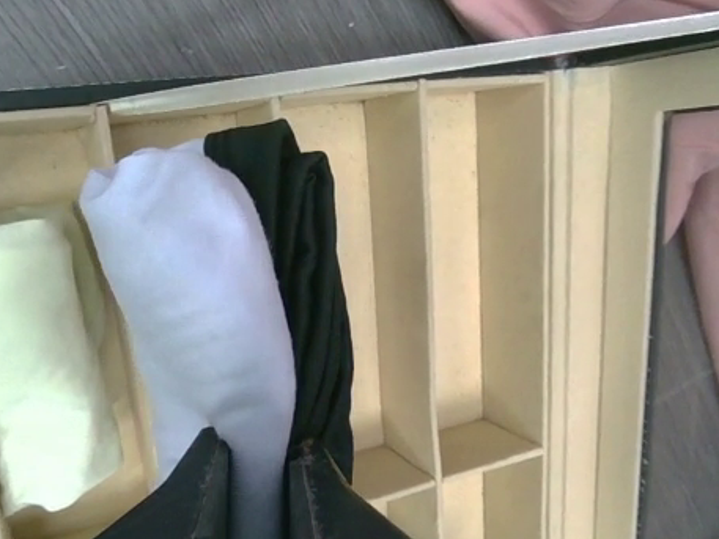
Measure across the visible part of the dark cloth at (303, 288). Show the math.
Physical size ~ 8.0 cm
Opposite edges: (258, 125), (352, 460)
Size in pixels = sqrt((352 - 258)**2 + (460 - 125)**2) = 348 px
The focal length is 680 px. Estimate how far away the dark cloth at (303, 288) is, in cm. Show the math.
Depth = focal length * physical size / size in pixels = 680 * 8.0 / 348 = 15.6 cm
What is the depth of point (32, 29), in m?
0.239
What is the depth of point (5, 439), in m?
0.226
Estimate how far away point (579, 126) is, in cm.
27.3
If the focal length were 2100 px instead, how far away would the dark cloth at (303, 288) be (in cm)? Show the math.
Depth = focal length * physical size / size in pixels = 2100 * 8.0 / 348 = 48.3 cm
